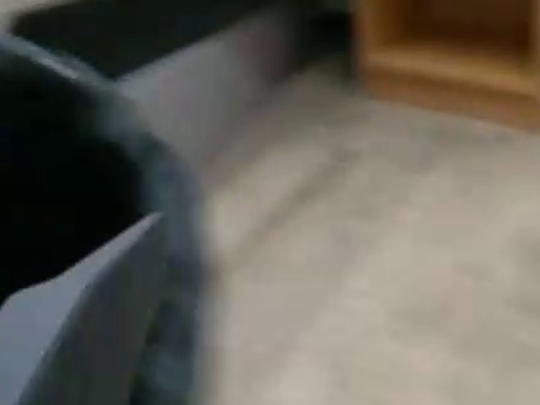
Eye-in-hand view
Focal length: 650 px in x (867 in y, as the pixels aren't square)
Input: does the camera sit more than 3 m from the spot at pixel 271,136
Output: no
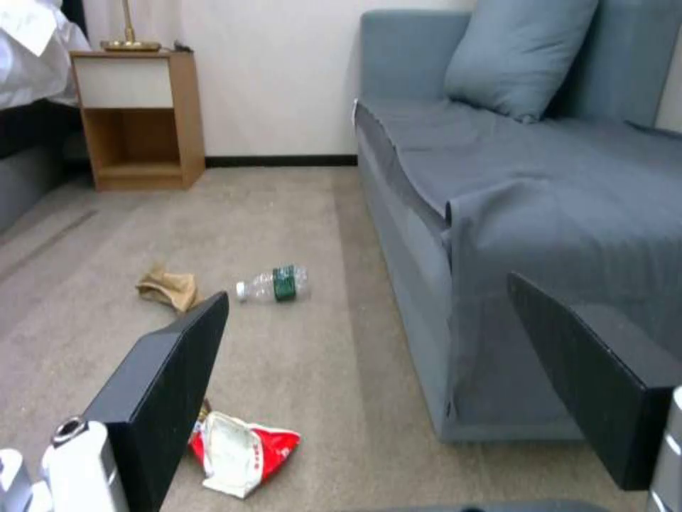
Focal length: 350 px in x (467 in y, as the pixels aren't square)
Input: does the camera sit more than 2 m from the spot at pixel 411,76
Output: no
